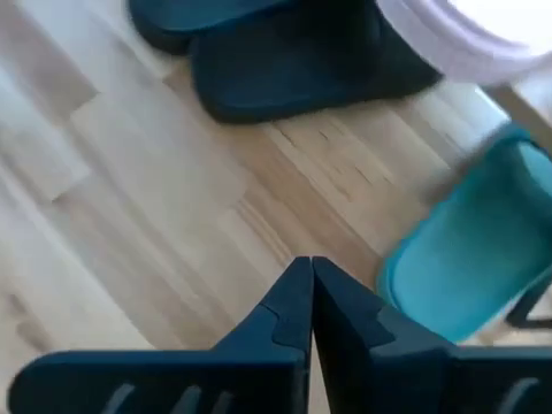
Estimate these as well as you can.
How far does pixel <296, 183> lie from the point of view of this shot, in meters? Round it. 0.29 meters or so.
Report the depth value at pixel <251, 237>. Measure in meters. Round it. Roughly 0.28 meters from the viewpoint.
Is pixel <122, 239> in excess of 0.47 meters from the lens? No.
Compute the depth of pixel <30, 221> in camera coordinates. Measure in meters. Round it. Estimated at 0.26 meters.
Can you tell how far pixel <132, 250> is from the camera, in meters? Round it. Roughly 0.26 meters.
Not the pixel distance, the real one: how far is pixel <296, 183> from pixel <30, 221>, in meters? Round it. About 0.19 meters, straight-line.
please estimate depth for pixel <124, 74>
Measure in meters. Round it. That's 0.30 meters.
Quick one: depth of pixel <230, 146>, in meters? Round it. Around 0.29 meters.
